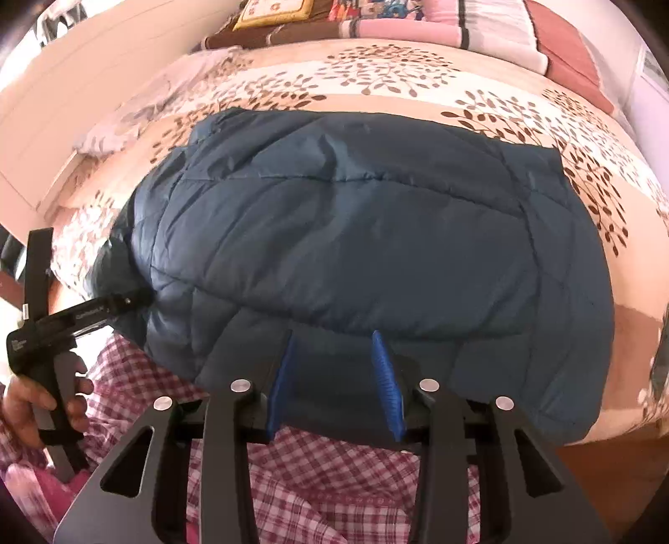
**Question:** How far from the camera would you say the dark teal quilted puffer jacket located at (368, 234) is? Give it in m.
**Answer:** 0.187m

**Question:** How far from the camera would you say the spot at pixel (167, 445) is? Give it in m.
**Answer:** 0.048m

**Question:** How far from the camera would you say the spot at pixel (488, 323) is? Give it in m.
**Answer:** 0.159m

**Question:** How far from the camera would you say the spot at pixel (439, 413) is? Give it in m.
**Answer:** 0.061m

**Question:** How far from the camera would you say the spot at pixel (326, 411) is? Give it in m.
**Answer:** 0.153m

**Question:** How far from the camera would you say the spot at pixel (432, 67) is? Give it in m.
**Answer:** 0.434m

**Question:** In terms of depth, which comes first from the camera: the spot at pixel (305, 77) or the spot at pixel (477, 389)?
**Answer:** the spot at pixel (477, 389)

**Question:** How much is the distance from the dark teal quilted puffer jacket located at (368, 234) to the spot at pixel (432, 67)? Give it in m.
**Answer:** 0.565m

